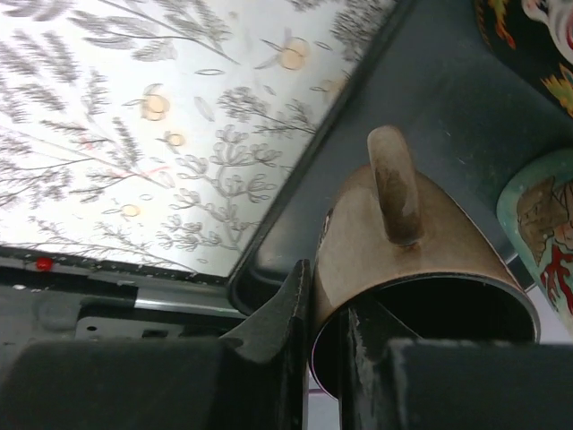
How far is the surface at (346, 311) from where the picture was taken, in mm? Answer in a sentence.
The camera is separated from the surface at (346, 311) by 90 mm.

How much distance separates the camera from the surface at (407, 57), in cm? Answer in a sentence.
The distance from the camera to the surface at (407, 57) is 18.3 cm.

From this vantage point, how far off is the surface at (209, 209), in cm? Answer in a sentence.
The surface at (209, 209) appears at a camera distance of 23.5 cm.

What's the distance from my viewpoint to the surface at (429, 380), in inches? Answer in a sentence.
The surface at (429, 380) is at a depth of 1.2 in.

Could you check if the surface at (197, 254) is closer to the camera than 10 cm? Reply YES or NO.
NO

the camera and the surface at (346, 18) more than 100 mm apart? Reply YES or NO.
YES

